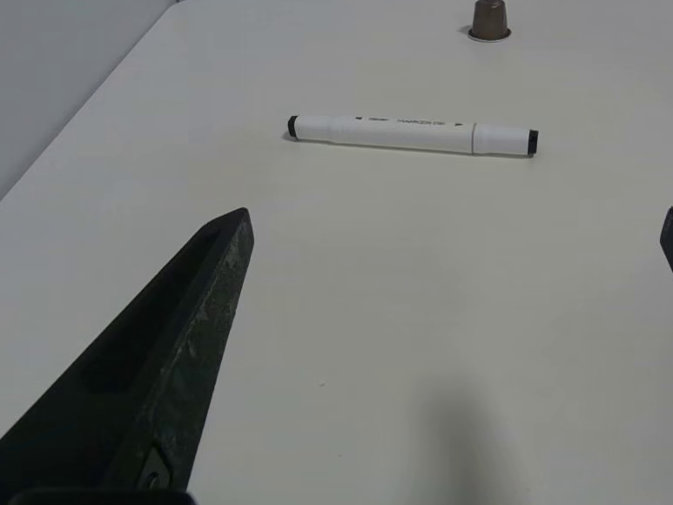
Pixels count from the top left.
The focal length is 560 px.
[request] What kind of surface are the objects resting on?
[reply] A plain white tabletop
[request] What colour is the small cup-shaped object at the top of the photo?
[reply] It is brown.
[request] How far from the camera would you say pixel (311, 232) is, in centimetres? Just the number.
[reply] 33.2
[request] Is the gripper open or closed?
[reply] It is open
